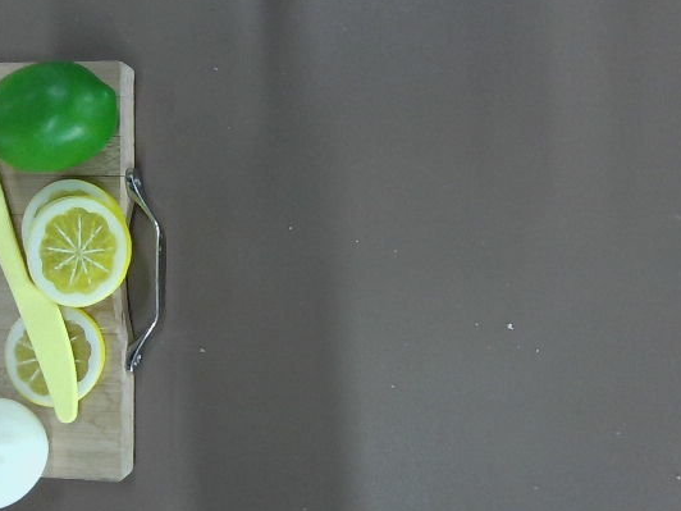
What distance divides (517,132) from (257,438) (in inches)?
9.03

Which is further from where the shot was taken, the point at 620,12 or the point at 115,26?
the point at 115,26

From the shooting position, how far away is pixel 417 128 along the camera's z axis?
1.087 feet

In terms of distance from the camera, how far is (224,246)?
345mm

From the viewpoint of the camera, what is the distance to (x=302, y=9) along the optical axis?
0.334 metres

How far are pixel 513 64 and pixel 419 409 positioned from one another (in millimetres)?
200

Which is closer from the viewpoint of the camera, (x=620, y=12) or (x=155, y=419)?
(x=620, y=12)

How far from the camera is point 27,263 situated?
323 millimetres

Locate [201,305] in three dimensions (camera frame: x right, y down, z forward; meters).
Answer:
(-0.081, 0.029, 0.348)

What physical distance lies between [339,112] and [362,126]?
15 millimetres

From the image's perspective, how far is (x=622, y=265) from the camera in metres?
0.325

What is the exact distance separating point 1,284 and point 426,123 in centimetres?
26.1

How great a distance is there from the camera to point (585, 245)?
326 millimetres

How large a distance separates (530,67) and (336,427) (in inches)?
9.08

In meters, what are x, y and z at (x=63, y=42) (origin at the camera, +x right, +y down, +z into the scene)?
(-0.164, -0.126, 0.347)

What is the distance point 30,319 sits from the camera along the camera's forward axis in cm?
33.2

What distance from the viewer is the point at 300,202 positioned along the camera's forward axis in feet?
1.114

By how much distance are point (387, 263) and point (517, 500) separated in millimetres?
152

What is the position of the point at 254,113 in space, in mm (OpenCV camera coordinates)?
(-50, -82, 339)

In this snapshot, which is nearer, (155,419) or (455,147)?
(455,147)

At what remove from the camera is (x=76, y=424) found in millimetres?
342
